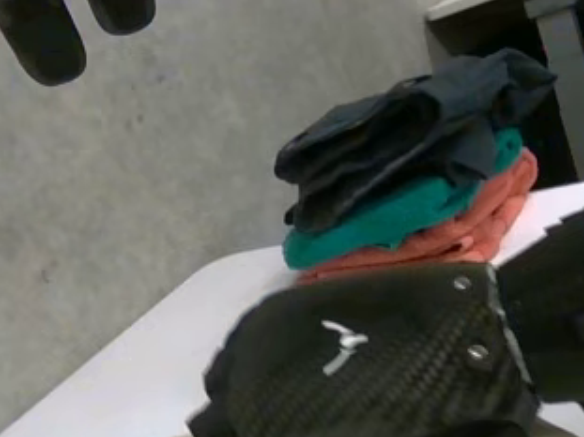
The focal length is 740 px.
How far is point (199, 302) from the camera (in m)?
0.84
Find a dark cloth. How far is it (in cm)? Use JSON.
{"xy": [436, 126], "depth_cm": 58.4}
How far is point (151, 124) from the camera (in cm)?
95.1
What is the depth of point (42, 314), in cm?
77.7
